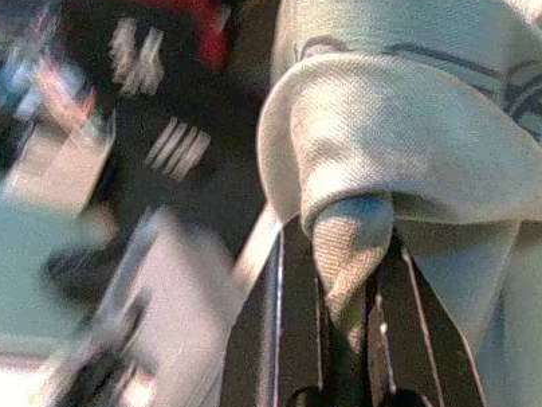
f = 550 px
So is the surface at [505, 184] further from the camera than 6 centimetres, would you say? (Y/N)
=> Y
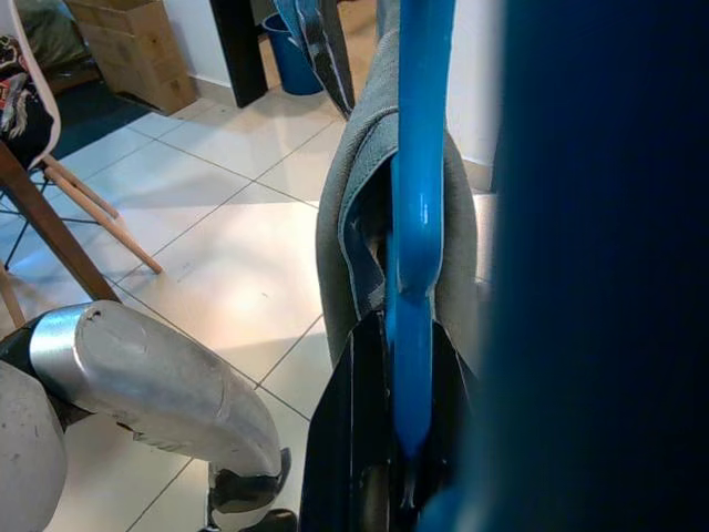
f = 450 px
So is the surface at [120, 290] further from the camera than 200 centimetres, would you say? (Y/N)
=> N
